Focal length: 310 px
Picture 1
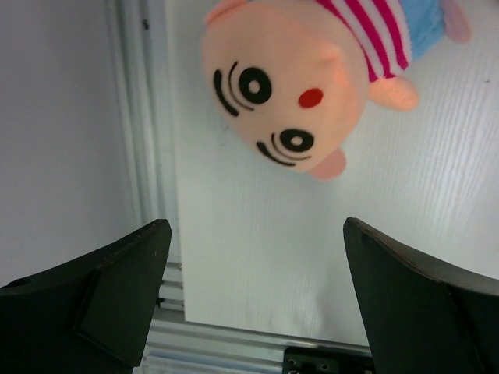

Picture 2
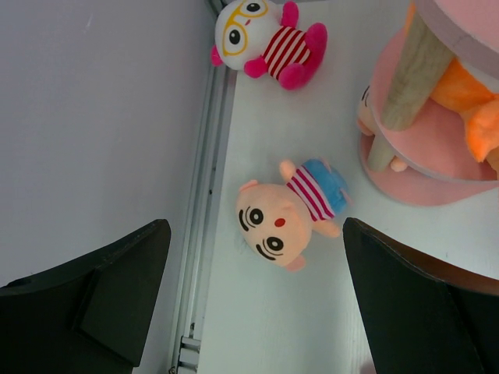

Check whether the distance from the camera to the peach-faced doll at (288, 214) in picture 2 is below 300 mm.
nope

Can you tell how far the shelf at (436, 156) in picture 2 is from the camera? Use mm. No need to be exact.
274

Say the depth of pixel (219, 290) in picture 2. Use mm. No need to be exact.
499

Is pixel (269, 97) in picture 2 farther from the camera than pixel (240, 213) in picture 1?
yep

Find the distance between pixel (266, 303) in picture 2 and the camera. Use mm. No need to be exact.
475

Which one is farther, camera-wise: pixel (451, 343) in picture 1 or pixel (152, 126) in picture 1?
pixel (152, 126) in picture 1

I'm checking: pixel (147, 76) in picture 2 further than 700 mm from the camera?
nope

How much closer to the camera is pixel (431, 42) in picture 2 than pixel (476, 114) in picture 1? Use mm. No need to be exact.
87

